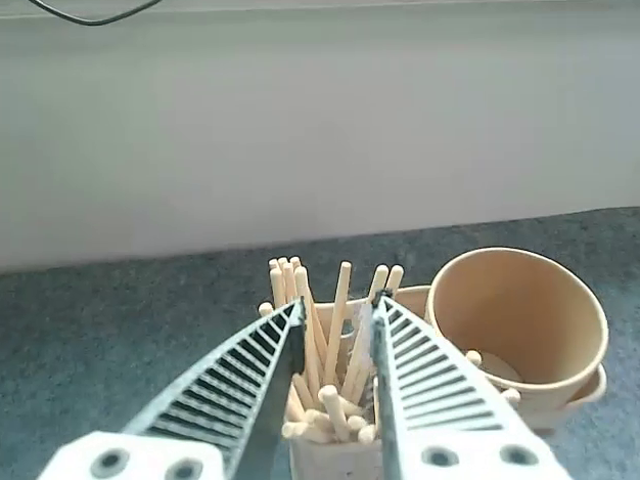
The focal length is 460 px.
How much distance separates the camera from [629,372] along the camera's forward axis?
385 millimetres

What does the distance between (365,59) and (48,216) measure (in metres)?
0.318

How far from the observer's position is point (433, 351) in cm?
10.5

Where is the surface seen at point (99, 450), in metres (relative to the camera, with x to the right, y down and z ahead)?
(-0.035, 0.034, 0.075)

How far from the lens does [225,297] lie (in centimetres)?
44.1

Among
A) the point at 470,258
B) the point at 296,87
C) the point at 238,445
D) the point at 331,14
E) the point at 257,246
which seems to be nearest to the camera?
the point at 238,445

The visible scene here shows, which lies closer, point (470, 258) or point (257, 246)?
point (470, 258)

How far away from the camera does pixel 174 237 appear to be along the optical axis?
0.467 meters

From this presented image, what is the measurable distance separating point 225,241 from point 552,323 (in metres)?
0.332

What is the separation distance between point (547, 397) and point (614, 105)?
35.3 cm

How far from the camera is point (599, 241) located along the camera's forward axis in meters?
0.492

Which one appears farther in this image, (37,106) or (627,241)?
(627,241)

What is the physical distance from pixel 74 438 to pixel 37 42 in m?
0.288

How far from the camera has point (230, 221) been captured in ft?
1.520

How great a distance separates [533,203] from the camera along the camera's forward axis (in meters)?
0.504

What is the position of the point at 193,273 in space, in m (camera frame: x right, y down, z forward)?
(-0.126, 0.034, 0.462)

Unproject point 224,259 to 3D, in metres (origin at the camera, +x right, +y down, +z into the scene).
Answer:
(-0.099, 0.020, 0.476)

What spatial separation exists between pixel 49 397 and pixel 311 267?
0.816 ft

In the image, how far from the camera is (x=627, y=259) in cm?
47.4

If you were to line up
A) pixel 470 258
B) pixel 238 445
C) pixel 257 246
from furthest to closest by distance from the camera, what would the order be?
1. pixel 257 246
2. pixel 470 258
3. pixel 238 445

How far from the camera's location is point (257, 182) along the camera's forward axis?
0.435 m

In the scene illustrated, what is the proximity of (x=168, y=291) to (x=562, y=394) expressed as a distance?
1.166 feet

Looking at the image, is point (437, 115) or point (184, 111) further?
point (437, 115)
